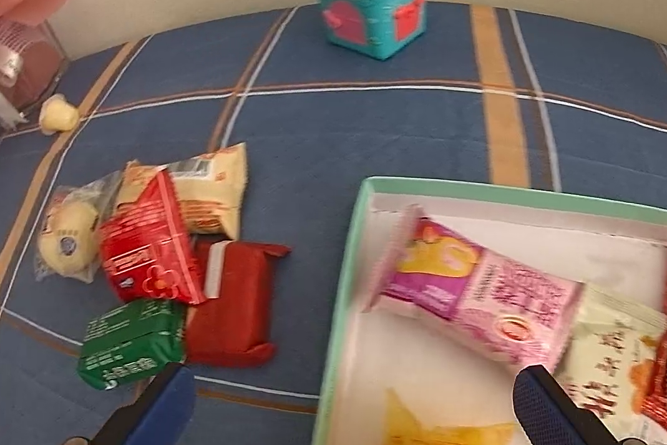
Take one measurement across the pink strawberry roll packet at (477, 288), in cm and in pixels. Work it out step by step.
Actual span ≈ 4.4 cm
Edge pixels: (457, 339), (493, 250)
Span in the image = √((493 − 457)² + (339 − 250)²) = 96 px
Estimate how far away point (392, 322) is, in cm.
19.8
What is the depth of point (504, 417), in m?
0.17
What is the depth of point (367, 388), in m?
0.18
